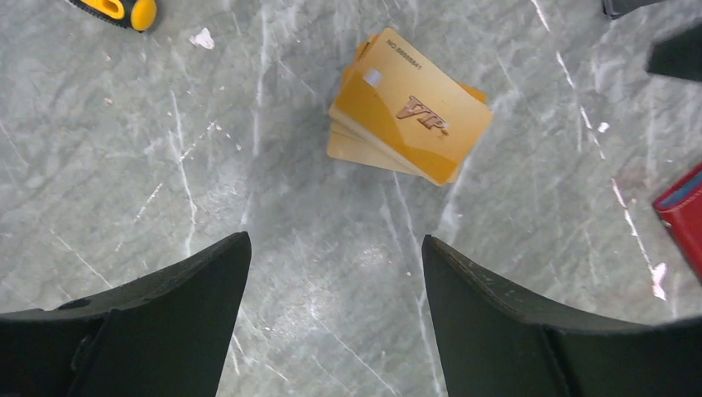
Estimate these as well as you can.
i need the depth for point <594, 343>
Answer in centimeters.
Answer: 4.6
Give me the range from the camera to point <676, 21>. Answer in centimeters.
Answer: 23.1
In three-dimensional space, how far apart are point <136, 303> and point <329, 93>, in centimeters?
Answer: 16.6
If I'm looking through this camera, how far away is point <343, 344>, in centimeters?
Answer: 24.8
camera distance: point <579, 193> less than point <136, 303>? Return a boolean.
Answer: False
